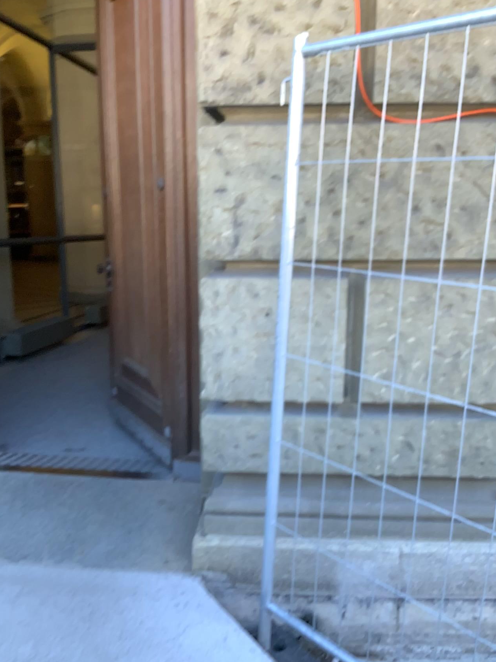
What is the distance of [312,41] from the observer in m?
2.05

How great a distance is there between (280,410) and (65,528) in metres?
1.17

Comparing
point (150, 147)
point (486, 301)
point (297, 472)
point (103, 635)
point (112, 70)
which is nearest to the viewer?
point (103, 635)

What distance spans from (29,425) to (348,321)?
2748 mm

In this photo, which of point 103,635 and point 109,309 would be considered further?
point 109,309

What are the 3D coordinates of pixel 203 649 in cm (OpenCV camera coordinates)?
(-14, 101, 199)

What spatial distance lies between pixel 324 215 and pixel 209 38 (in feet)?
2.26

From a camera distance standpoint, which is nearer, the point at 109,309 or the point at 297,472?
the point at 297,472

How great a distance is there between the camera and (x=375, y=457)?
2333mm

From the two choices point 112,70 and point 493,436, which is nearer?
point 493,436

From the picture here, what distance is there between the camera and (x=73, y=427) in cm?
414

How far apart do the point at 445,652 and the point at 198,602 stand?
3.05ft

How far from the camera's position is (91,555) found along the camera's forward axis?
2.50 meters

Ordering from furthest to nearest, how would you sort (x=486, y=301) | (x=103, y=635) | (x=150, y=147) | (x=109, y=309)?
(x=109, y=309) → (x=150, y=147) → (x=486, y=301) → (x=103, y=635)

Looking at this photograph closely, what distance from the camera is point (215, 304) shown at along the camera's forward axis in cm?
225

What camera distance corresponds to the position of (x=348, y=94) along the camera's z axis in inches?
82.7

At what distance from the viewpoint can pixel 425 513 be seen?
2.36 metres

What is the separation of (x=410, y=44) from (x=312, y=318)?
37.3 inches

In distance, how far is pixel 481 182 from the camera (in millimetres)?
2133

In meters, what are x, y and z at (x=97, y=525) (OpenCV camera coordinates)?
(-0.65, 0.84, 2.73)

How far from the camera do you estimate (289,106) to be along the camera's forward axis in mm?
1870

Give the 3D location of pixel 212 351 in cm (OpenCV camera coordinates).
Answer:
(-13, 7, 229)

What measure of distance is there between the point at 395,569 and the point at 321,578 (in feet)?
0.99
